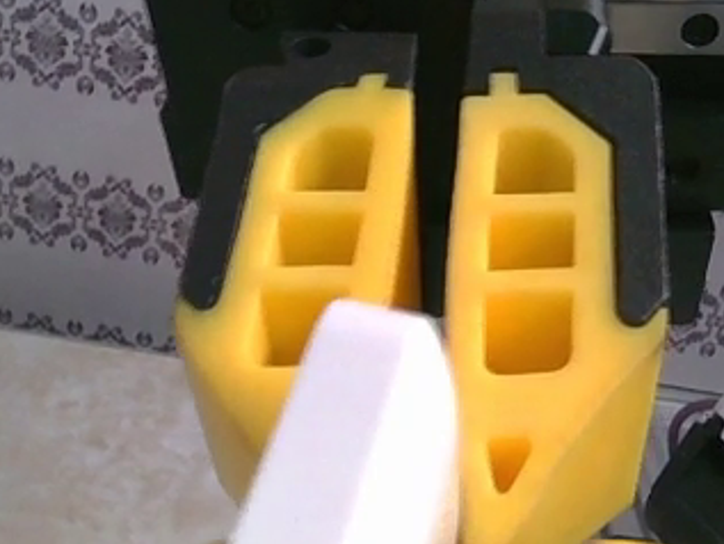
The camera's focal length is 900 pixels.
Is the white slab located at (348, 522) farther from the camera than the spot at (565, 53)? Reply YES or NO.
NO.
What's the range from the camera to the spot at (375, 430) in centimeters? Round it.
~7 cm.
I want to know how far the white slab located at (348, 522) is from the spot at (375, 277). In centimeters, please. Round it.
~4 cm.
For this image, is the camera closer to the spot at (348, 291) or not, when compared with the spot at (668, 53)? Reply YES or NO.
YES.
Which of the spot at (375, 277) or the spot at (106, 76) is the shorter distance from the camera?
The spot at (375, 277).
Estimate depth: the spot at (396, 184). In centimeters, please. Round it.
~11 cm.
Find the real distance, not the image one, between the spot at (565, 53) and the spot at (396, 184). In centimeters, please. Round it.
~3 cm.
